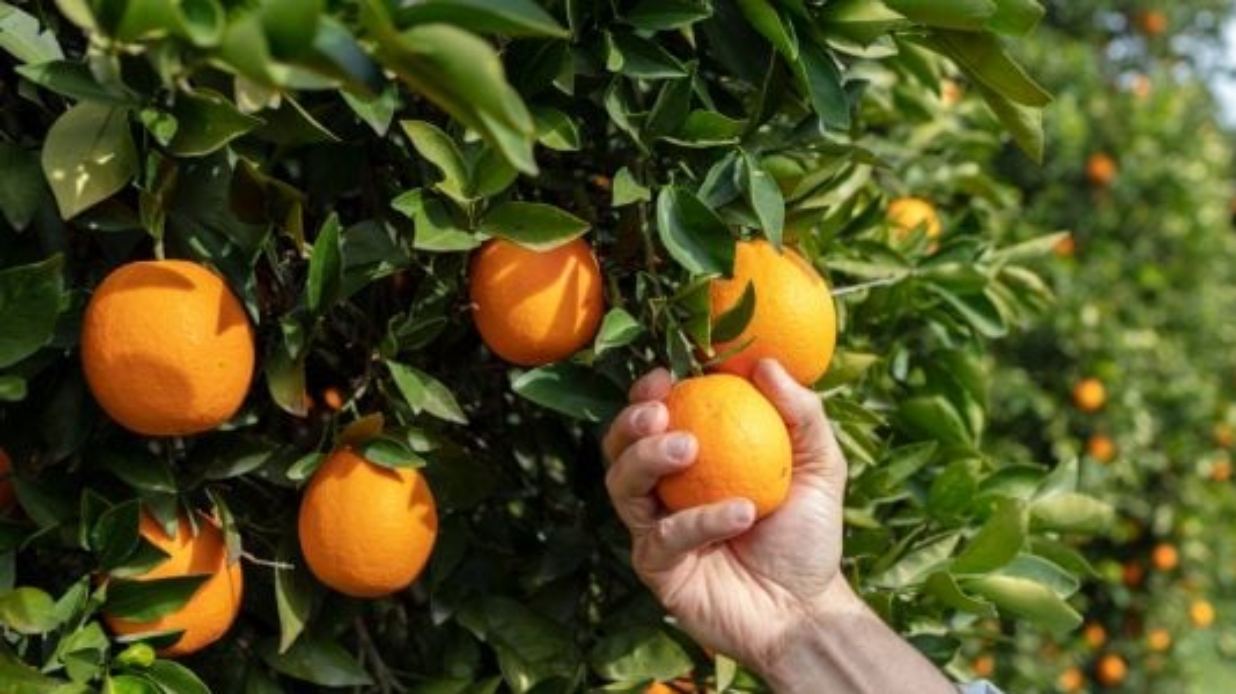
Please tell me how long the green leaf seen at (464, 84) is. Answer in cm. I'd say 8.7cm.
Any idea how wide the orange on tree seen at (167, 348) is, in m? 0.075m
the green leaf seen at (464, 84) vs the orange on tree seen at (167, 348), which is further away The more distant is the orange on tree.
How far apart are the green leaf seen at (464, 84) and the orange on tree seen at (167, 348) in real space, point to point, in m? Around 0.218m.
